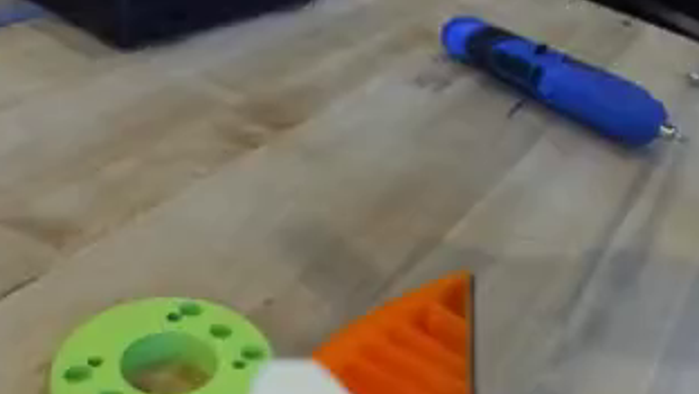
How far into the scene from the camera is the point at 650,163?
2.045ft

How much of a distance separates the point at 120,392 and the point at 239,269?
11.7 cm

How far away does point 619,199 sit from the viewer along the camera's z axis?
0.567 metres

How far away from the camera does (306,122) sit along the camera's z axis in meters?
0.589

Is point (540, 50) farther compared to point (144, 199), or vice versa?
point (540, 50)

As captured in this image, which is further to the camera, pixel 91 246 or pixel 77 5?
pixel 77 5

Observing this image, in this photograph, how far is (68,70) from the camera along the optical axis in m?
0.596

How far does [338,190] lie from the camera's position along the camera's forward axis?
521 mm

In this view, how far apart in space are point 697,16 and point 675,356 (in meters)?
1.527

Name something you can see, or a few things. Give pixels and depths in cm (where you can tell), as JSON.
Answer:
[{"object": "yellow-green ring", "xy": [160, 381]}, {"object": "blue screwdriver", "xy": [556, 79], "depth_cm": 65.1}]

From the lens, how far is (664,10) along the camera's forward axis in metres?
1.800

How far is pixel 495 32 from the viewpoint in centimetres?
69.7

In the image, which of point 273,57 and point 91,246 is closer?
point 91,246

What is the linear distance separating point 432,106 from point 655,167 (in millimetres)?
181

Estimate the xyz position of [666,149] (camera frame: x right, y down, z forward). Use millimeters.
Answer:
(259, -40, 648)

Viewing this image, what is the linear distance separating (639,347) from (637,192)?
18.0 centimetres

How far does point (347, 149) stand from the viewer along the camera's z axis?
56.4cm

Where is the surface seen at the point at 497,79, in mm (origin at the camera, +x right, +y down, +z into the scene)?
(129, -101, 706)
